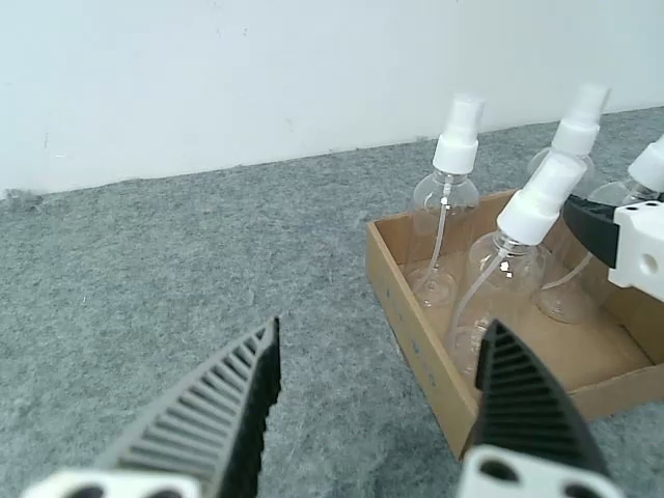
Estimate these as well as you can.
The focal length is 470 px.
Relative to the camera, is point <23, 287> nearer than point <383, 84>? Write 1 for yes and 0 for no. 1
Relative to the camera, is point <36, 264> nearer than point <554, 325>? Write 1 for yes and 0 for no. 0
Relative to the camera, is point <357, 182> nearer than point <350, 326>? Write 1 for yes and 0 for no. 0
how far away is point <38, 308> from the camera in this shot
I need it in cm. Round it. 38 centimeters
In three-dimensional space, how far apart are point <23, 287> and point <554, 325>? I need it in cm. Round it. 43 centimeters
